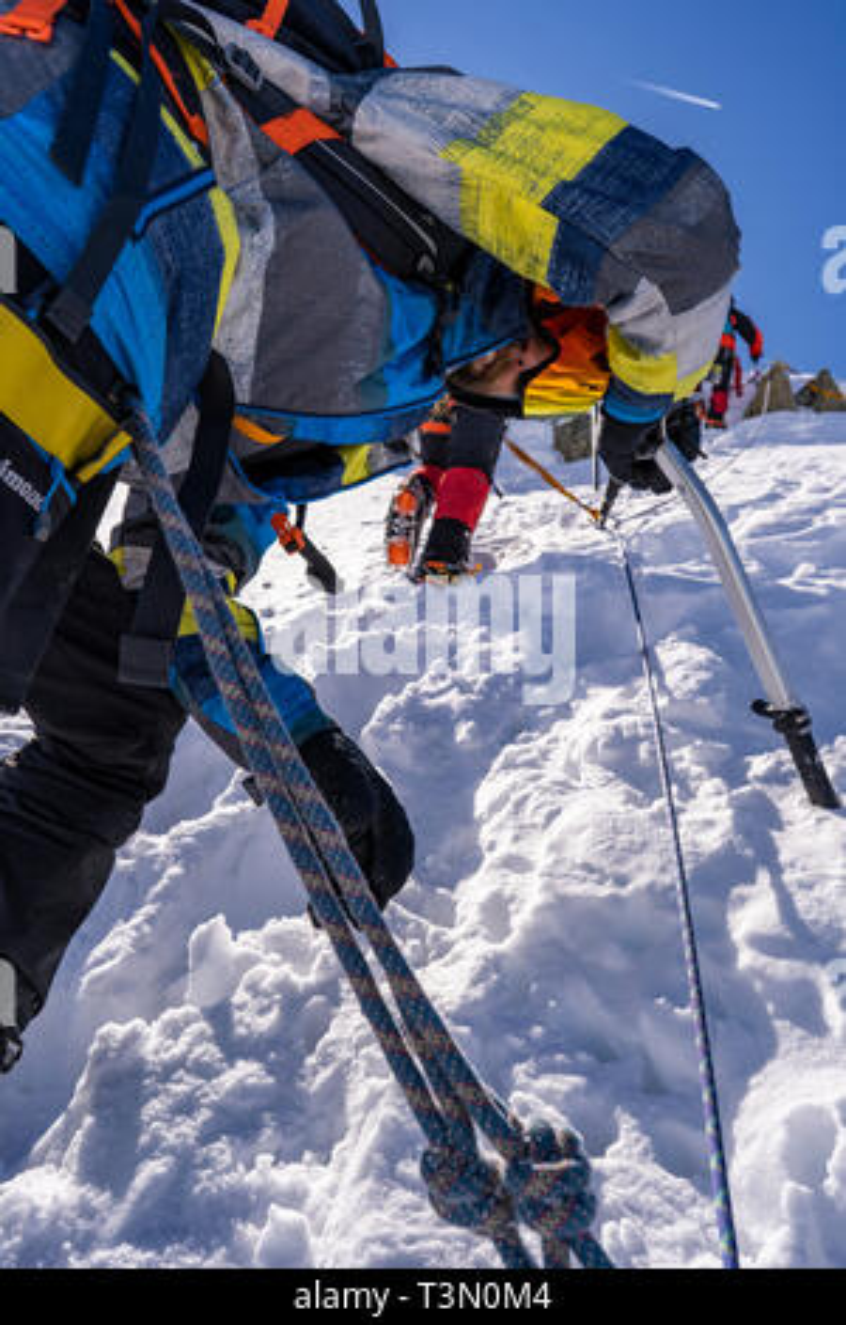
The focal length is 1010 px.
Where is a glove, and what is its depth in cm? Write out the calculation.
Pixel: (362, 810)
Edge pixels: (322, 731), (401, 886)
Size in the image = sqrt((401 - 322)^2 + (886 - 731)^2) = 174 px
Actual size: about 17.6 cm
Depth = focal length * actual size / size in the image = 1010 * 17.6 / 174 = 102.2 cm
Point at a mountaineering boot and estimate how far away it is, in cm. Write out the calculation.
Pixel: (407, 520)
Edge pixels: (393, 565), (421, 472)
Size in the image = sqrt((421 - 393)^2 + (565 - 472)^2) = 97 px
Actual size: about 22.5 cm
Depth = focal length * actual size / size in the image = 1010 * 22.5 / 97 = 234.3 cm
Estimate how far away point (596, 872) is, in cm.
122.7
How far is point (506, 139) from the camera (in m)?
0.951
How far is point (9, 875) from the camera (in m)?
1.033
